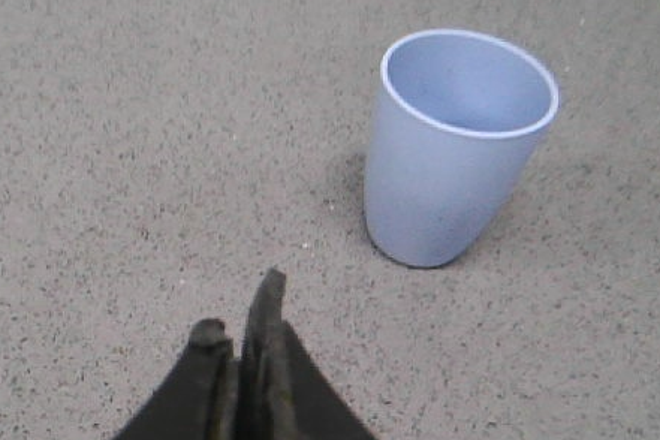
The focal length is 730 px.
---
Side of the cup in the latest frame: right.
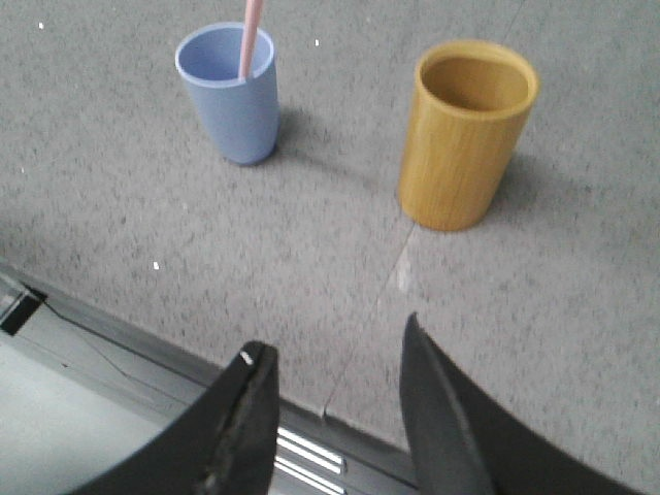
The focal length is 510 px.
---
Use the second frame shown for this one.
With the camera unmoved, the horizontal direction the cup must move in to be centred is right.
